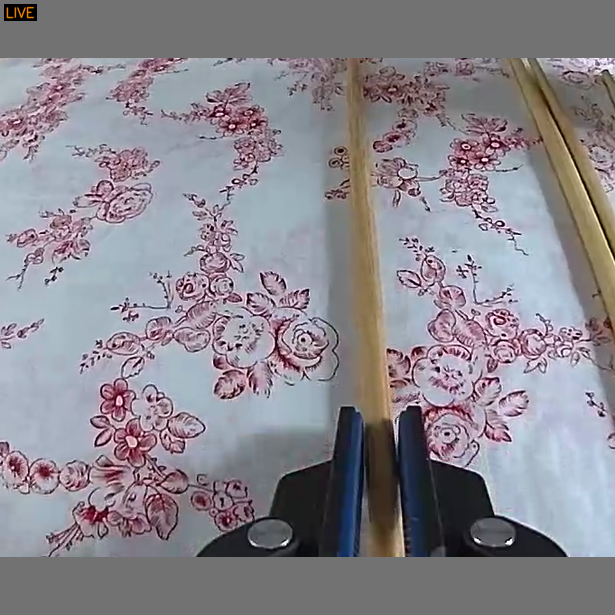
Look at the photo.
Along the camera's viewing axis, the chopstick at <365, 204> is 17.5 cm out.
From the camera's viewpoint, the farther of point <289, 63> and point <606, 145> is point <289, 63>.
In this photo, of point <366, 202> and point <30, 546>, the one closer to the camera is point <30, 546>.
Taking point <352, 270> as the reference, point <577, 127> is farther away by 4.3 cm.
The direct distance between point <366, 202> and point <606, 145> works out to 11.0 cm.
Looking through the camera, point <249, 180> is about 18.7 cm away.
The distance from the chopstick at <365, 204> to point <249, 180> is 4.2 cm.
